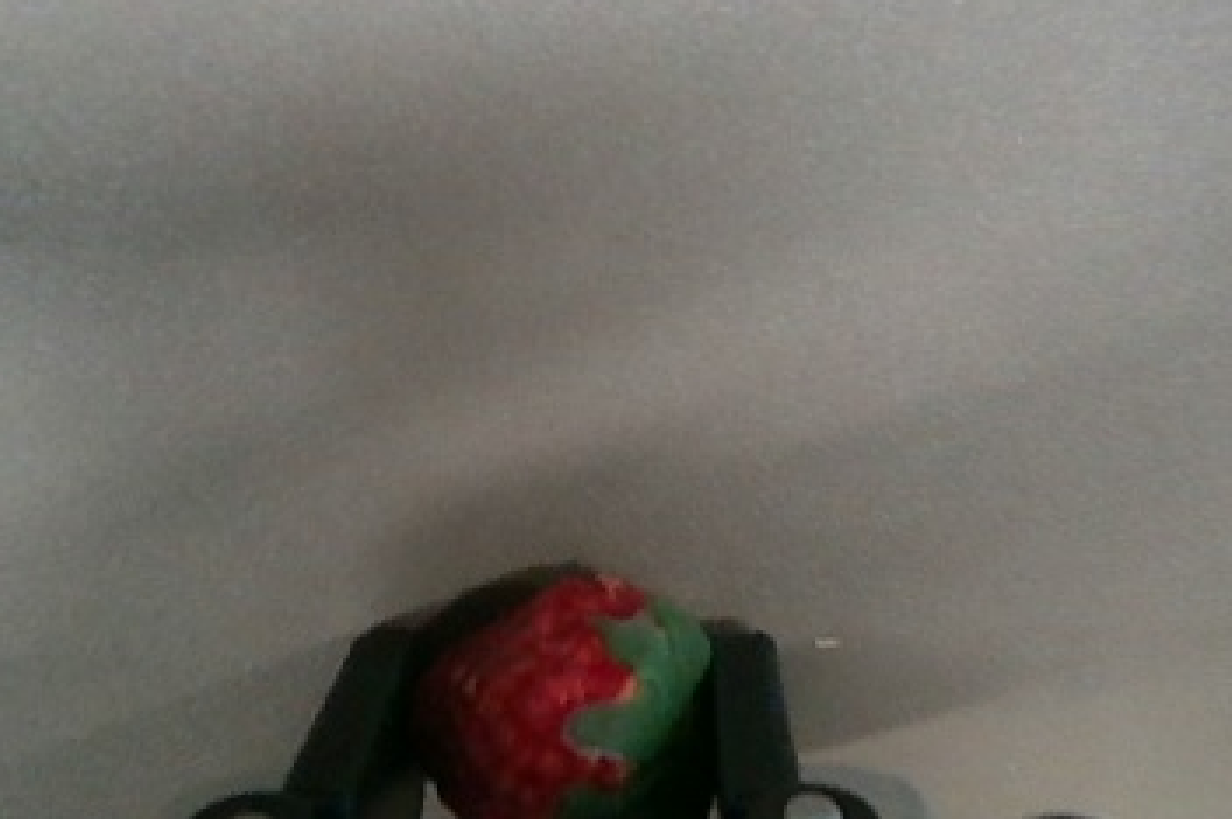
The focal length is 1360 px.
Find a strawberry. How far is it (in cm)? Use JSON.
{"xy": [554, 705], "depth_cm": 13.6}
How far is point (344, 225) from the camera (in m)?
0.144
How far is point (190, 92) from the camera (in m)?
0.140
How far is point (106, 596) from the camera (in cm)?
15.2
